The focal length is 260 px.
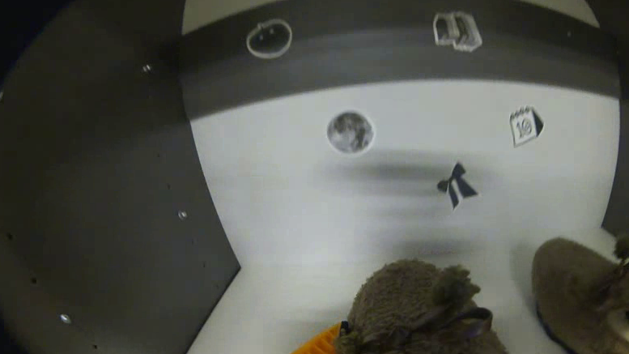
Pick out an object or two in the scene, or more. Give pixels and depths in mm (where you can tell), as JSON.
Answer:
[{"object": "white cabinet shelf", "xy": [269, 305], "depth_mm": 221}, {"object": "bow", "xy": [457, 185]}]

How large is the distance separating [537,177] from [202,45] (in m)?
0.34

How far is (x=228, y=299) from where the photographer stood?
0.24m

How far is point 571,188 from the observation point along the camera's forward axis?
0.17m

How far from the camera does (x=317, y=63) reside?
18.6 cm

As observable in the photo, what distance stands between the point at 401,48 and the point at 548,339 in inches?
10.96

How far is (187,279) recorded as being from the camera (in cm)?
19.8

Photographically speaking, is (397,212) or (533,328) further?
(397,212)

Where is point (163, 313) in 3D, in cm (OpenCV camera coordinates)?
(-13.0, 11.4, 15.5)

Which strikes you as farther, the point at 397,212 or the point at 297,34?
the point at 397,212

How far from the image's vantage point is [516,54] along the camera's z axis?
139 millimetres

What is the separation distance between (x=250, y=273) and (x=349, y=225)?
0.14m

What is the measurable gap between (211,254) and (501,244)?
1.004ft

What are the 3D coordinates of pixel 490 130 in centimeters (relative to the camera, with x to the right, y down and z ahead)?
(14.3, -5.0, 17.7)

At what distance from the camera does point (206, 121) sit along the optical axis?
9.01 inches

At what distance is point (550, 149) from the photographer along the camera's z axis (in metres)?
0.16

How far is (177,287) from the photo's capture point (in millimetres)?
182
